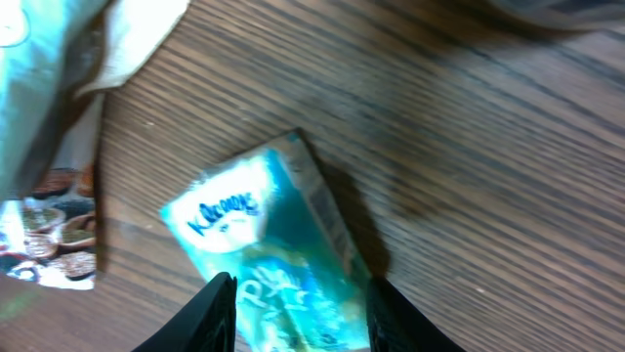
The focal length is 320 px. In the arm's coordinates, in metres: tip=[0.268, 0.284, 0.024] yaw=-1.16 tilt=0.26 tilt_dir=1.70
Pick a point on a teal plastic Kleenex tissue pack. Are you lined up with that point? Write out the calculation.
Teal plastic Kleenex tissue pack: at (255, 223)
Where the gripper would land: (316, 271)
Error right in the image ≈ -0.020 m
Error up in the image ≈ 0.015 m
Image right, in the arm's axes = (cos(yaw), sin(yaw)) = (cos(-1.16), sin(-1.16)) = (0.399, -0.917)
Image up, in the arm's axes = (-sin(yaw), cos(yaw)) = (0.917, 0.399)
Move = error right × image right + error up × image up = -0.020 × (0.399, -0.917) + 0.015 × (0.917, 0.399) = (0.006, 0.024) m
Goal = tip + move = (0.268, 0.284) + (0.006, 0.024) = (0.274, 0.308) m
Distance to move = √(0.006² + 0.024²) = 0.025 m
Lined up (within 0.02 m)? 0.025 ≥ 0.02, so no
